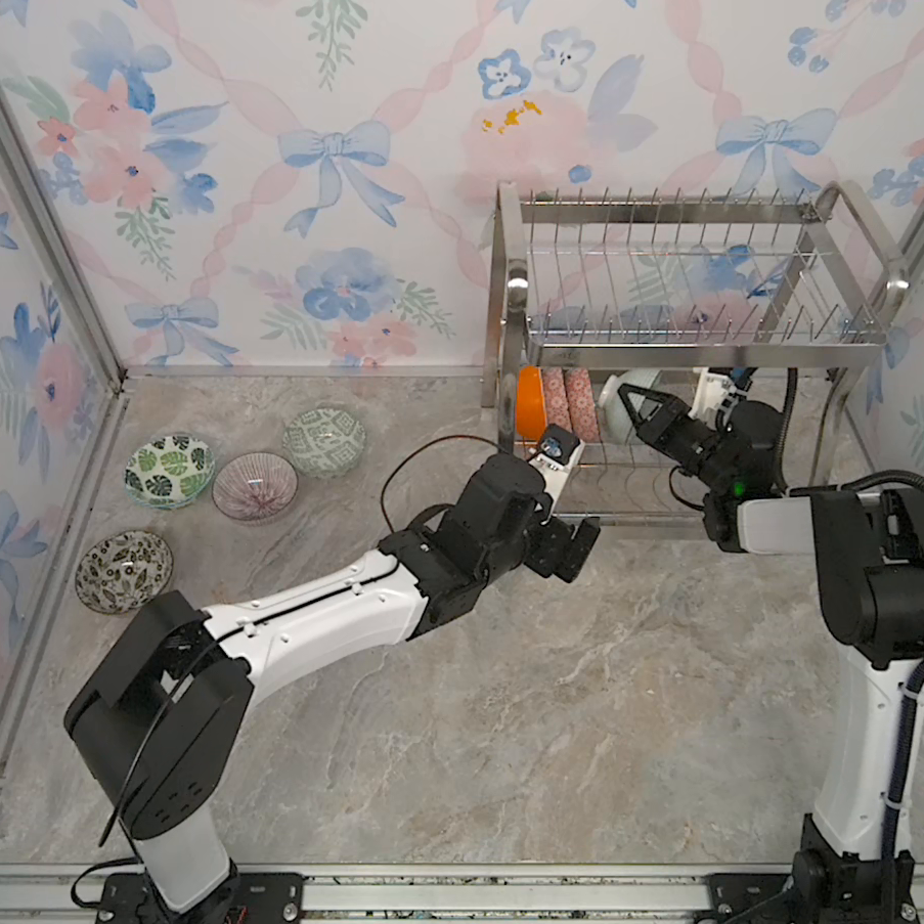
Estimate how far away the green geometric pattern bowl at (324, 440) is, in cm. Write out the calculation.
Actual size ≈ 10.8 cm
Edges: (297, 467), (350, 414)
Size in the image = √((350 - 297)² + (467 - 414)²) = 75 px
Focal length ≈ 760 px
Distance from the camera = focal length × actual size / size in the image = 760 × 10.8 / 75 = 109.4 cm
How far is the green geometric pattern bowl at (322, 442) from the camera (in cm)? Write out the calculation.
Actual size ≈ 11.4 cm
Edges: (294, 414), (350, 469)
Size in the image = √((350 - 294)² + (469 - 414)²) = 78 px
Distance from the camera = focal length × actual size / size in the image = 760 × 11.4 / 78 = 111.1 cm
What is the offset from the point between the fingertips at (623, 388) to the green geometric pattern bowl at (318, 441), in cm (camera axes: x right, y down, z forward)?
-41.9, 6.9, 11.0
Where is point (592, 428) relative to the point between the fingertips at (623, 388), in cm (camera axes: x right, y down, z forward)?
-3.4, 5.2, 3.2
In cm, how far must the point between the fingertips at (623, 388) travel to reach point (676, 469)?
13.3
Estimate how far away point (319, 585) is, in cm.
56.1
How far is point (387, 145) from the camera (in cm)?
98.3
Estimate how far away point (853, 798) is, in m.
0.640
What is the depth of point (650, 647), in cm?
94.0
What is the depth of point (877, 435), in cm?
119.8
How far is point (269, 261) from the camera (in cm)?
111.6
